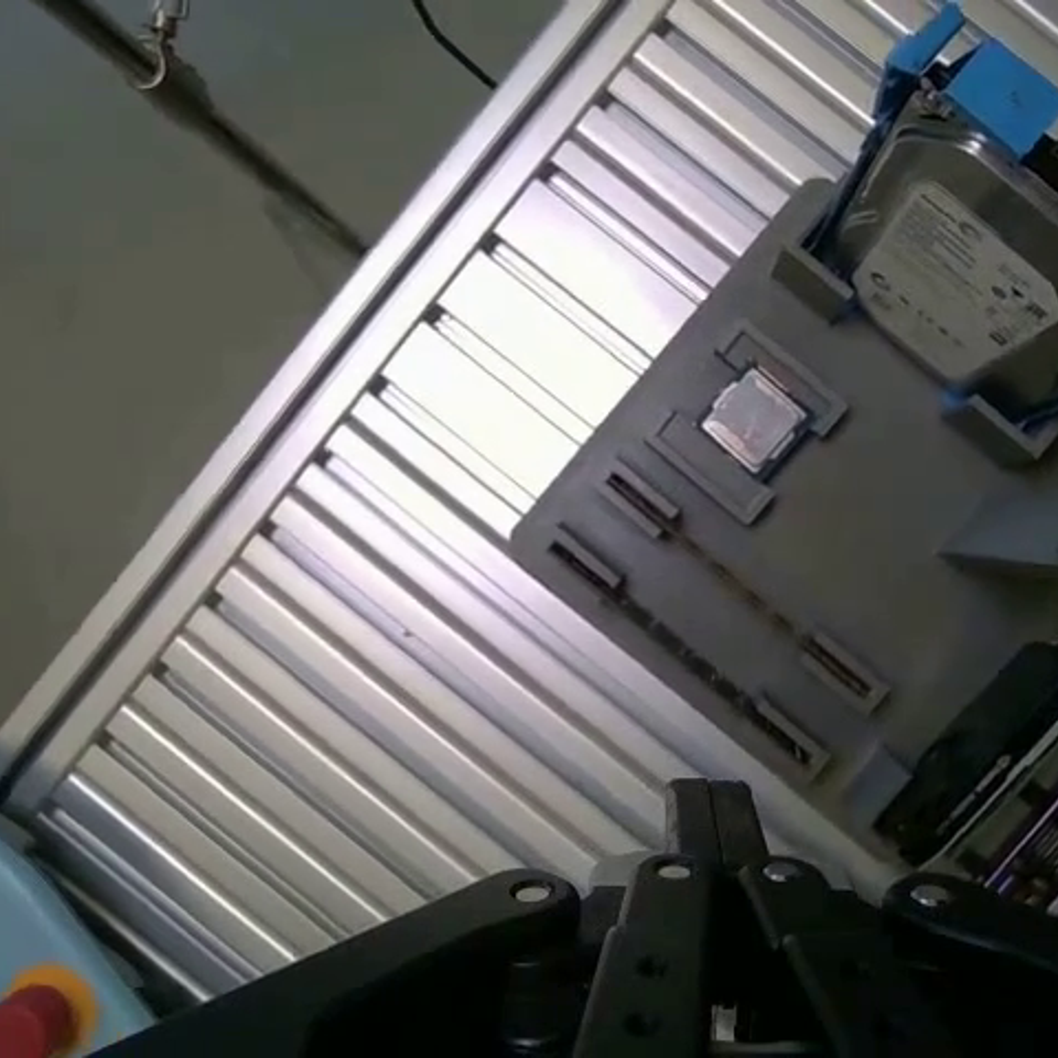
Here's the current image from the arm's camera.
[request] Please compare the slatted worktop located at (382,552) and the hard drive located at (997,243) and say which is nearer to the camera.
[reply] the hard drive
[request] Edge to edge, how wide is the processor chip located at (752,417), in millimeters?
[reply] approx. 36 mm
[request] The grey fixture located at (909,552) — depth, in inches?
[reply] approx. 14.3 in
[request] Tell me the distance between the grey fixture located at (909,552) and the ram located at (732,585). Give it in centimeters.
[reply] approx. 7.5 cm
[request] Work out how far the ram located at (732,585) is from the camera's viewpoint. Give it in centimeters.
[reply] approx. 36.6 cm
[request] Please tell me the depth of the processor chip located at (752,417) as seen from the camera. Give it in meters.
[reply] approx. 0.354 m
